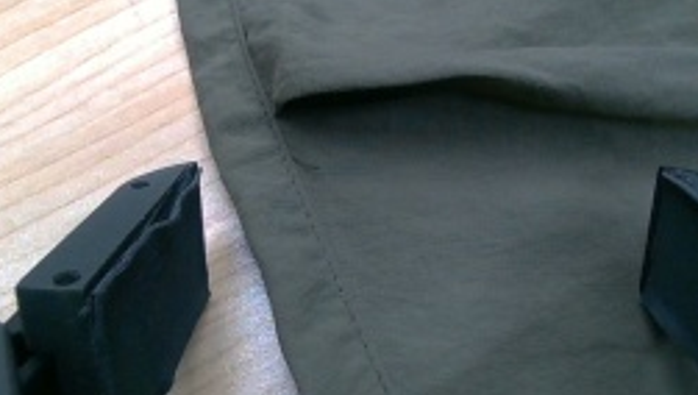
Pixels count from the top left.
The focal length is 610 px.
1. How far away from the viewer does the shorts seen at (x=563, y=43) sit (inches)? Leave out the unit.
4.8
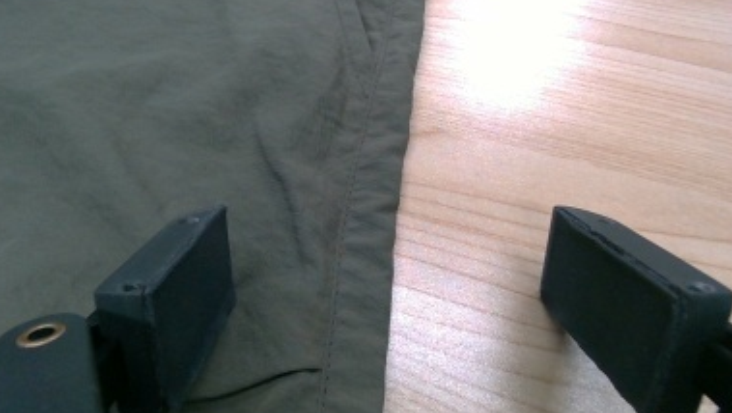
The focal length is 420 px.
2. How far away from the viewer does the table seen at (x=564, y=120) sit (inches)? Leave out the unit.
5.2
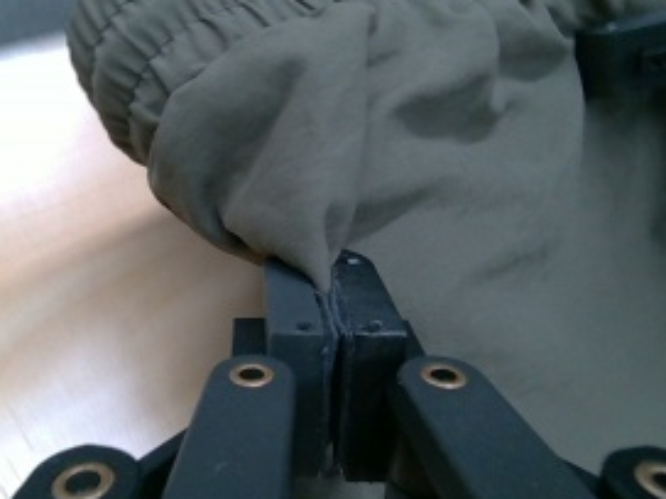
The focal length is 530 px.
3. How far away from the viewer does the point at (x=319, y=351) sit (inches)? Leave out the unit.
3.2
